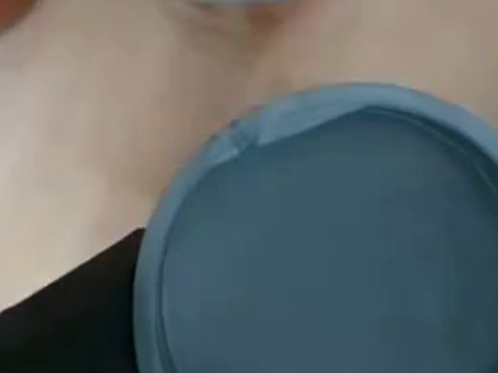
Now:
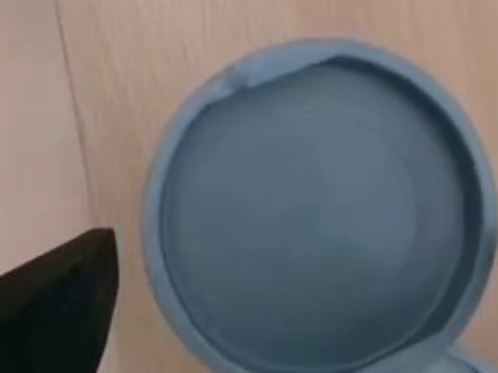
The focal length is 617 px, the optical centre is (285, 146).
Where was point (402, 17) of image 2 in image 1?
out of view
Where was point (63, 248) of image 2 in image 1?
on the gripper
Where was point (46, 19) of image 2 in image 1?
out of view
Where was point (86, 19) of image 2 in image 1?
out of view
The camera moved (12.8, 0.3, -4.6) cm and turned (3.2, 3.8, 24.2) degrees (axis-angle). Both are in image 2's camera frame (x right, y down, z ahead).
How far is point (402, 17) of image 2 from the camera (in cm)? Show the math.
Match in image 1: out of view, so can't triangulate
Estimated depth: about 20.3 cm
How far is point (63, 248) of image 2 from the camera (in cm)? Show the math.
Match in image 1: it moves with the camera, so can't triangulate
Estimated depth: about 9.6 cm
